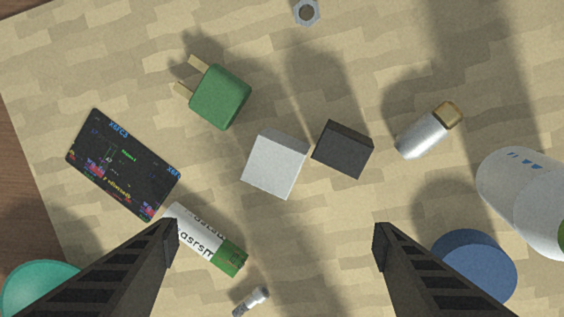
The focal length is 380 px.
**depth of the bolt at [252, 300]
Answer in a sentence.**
The camera sees the bolt at [252, 300] at a depth of 11.5 inches.

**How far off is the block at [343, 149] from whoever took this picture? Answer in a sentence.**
The distance from the camera to the block at [343, 149] is 9.0 inches.

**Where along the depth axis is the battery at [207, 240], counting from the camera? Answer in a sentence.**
From the lens, the battery at [207, 240] is about 10.9 inches away.

